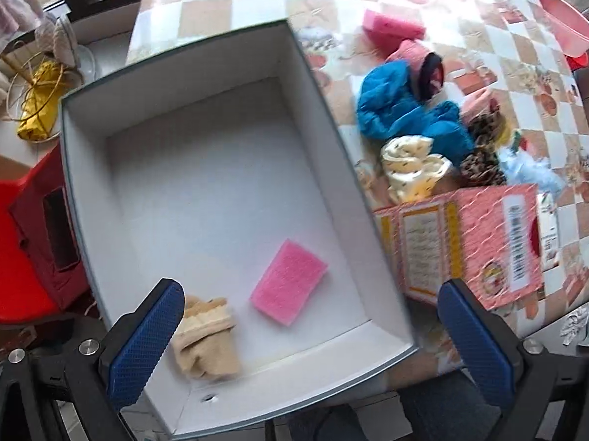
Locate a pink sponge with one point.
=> (289, 288)
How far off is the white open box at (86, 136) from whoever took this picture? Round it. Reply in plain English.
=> Roughly 22 centimeters from the viewpoint.
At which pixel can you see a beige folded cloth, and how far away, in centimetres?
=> (207, 335), 22 centimeters
